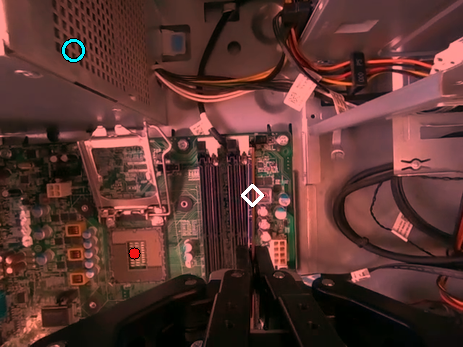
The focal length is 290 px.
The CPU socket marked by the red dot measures 3.9 centimeters across.
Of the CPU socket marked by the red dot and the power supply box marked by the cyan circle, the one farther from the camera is the CPU socket.
